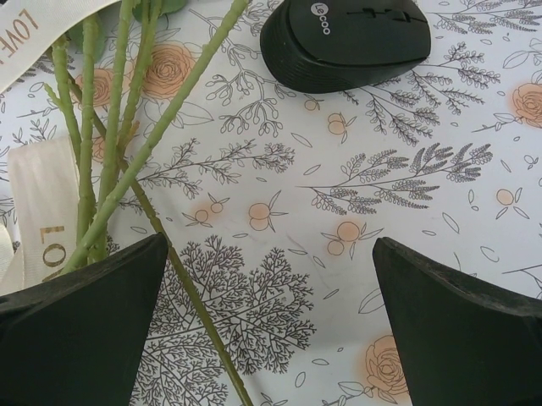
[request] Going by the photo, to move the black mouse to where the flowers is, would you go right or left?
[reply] Left
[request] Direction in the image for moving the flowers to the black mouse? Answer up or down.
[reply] Up
